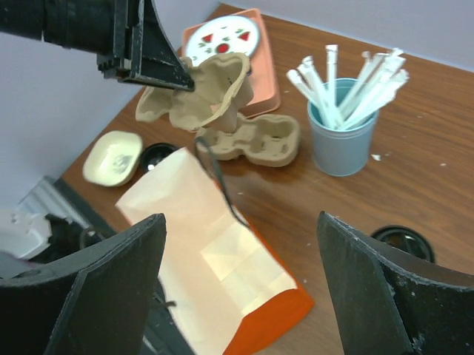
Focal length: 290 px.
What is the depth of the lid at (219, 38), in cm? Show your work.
Physical span: about 20.7 cm
Edge pixels: (186, 45), (259, 32)
Apparent span = sqrt((259 - 186)^2 + (45 - 32)^2) = 74 px
Depth = focal length * physical span / apparent span = 290 * 20.7 / 74 = 81.1 cm
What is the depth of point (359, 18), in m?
0.66
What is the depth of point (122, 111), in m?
0.82
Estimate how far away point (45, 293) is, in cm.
5.8
